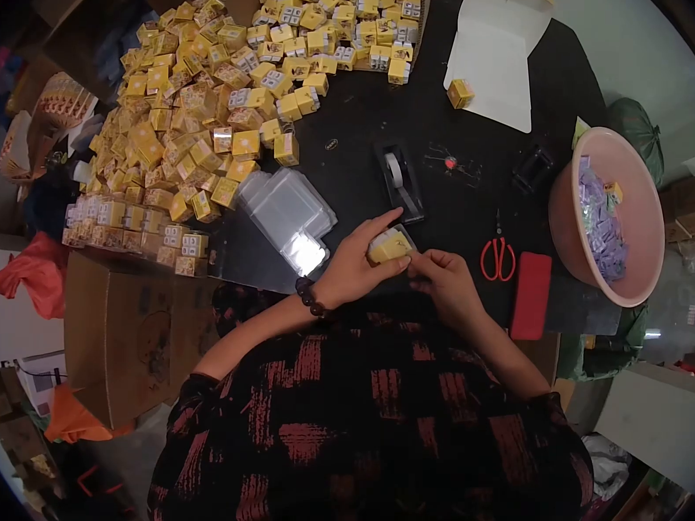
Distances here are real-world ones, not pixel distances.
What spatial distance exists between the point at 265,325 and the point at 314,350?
0.102 meters

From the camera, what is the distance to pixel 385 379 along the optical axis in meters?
0.227

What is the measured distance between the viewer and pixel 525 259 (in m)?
0.420

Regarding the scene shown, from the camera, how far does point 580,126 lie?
0.416 metres

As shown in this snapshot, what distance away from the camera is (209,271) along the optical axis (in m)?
0.488

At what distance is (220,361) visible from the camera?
1.014 ft

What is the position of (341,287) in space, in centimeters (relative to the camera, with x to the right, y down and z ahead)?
(-0.7, 3.3, 33.8)

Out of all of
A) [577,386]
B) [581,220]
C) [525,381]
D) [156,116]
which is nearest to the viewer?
[525,381]

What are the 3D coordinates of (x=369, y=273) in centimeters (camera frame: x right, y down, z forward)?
(2.7, 1.7, 33.5)

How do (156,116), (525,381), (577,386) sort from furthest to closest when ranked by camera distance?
(577,386), (156,116), (525,381)

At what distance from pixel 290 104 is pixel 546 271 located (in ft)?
1.910

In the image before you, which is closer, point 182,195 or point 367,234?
point 367,234

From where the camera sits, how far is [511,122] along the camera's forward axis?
0.448 meters

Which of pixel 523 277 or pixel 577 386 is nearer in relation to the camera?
pixel 523 277

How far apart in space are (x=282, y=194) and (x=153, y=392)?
722 millimetres

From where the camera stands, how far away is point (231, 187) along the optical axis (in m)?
0.457

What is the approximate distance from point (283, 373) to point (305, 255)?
227mm

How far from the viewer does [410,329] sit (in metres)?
0.282

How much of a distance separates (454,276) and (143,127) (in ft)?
2.067

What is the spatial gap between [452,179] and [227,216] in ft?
1.426

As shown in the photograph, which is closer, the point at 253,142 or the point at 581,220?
the point at 581,220

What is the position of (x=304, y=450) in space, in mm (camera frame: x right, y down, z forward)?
(-38, 160, 185)

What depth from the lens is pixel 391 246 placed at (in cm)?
35.0
